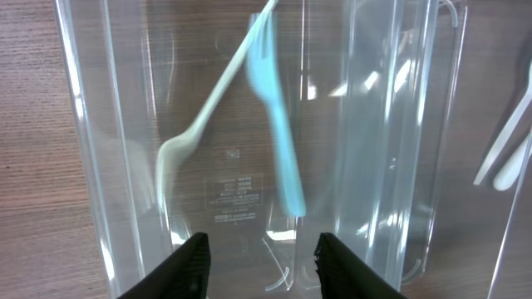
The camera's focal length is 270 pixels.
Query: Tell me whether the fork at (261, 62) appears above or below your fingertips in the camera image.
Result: above
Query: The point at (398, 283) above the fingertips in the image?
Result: no
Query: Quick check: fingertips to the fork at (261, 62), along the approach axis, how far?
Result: 5.5 inches
